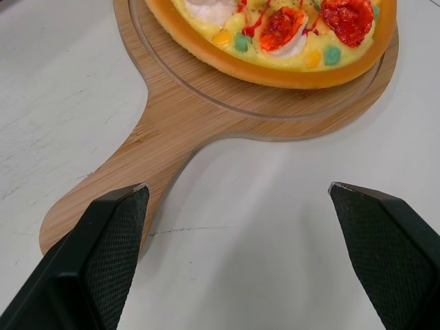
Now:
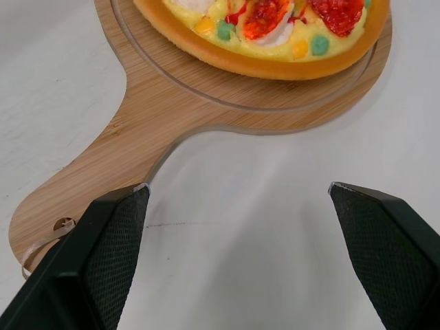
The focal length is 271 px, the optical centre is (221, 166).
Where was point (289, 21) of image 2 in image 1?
[302, 33]
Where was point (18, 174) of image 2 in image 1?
[46, 182]
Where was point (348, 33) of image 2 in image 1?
[358, 43]
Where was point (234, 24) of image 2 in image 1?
[251, 36]
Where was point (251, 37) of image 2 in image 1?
[268, 48]
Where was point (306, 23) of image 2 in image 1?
[319, 34]
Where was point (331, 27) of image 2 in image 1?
[342, 38]
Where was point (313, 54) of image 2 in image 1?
[325, 64]
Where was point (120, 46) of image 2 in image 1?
[141, 58]
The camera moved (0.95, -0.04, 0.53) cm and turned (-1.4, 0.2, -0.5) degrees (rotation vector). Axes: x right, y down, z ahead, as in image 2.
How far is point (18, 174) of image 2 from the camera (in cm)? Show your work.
Same point in image 1: (46, 182)
Lens distortion: small
With the camera's turn undone = (46, 182) rotated by (1.4, -0.2, 0.5) degrees = (45, 174)
Shift in x = 45 - 18 = 27 px
Pixels from centre = 45 - 221 = -176 px
Depth = (focal length × move right - pixels from centre × move ahead) / shift = (271 × 0.95 - (-176) × 0.53) / 27 = (257.45 - (-93.28)) / 27 = 350.73 / 27 = 13.0 cm
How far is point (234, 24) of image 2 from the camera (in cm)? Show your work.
Same point in image 1: (251, 36)
Lens distortion: small
With the camera's turn undone = (251, 36) rotated by (1.4, -0.2, 0.5) degrees = (252, 28)
Shift in x = 252 - 234 = 18 px
Pixels from centre = 252 - 221 = 31 px
Depth = (focal length × move right - pixels from centre × move ahead) / shift = (271 × 0.95 - 31 × 0.53) / 18 = (257.45 - 16.43) / 18 = 241.02 / 18 = 13.4 cm
